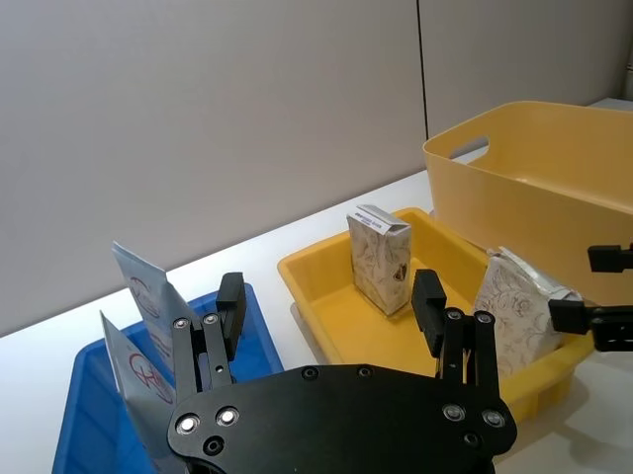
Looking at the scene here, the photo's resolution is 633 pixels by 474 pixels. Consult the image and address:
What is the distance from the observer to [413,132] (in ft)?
2.15

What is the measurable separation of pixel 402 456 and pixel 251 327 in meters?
0.34

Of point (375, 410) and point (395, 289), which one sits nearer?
point (375, 410)

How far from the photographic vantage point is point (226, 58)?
0.48 m

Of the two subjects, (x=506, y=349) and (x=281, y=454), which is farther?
(x=506, y=349)

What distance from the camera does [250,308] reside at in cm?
38.4

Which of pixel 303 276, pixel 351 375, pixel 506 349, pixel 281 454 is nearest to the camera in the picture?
pixel 281 454

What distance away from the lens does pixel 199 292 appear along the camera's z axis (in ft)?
1.73

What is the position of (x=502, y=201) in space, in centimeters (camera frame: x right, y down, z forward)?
(18.7, -3.6, 38.8)

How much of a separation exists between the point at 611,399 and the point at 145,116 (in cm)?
54.0

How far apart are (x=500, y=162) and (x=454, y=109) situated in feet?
0.48

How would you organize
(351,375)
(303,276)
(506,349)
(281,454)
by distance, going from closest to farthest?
1. (281,454)
2. (351,375)
3. (506,349)
4. (303,276)

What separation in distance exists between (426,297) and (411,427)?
0.219ft

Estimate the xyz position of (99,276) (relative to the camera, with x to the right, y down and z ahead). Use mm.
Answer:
(-296, 53, 529)

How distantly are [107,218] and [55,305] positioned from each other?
0.14m

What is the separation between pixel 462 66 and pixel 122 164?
0.53 meters

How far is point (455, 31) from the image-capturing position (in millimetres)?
588

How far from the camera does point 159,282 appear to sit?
27.2 centimetres

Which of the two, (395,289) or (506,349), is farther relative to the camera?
(395,289)

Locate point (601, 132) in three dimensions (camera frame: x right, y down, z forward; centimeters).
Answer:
(34.3, -12.6, 46.1)

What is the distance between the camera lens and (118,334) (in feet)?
0.79

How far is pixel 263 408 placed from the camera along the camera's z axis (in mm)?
111

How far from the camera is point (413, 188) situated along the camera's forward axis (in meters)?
0.66
